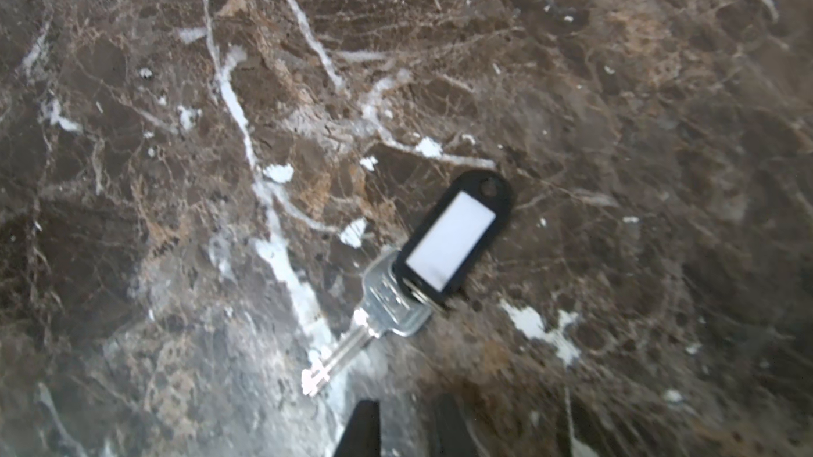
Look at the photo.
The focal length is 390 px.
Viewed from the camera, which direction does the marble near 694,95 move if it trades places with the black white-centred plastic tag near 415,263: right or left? Left.
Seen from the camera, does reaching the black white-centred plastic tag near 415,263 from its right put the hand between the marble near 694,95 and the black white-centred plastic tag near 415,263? Yes.
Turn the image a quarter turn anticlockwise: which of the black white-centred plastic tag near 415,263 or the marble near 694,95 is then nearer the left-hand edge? The marble.
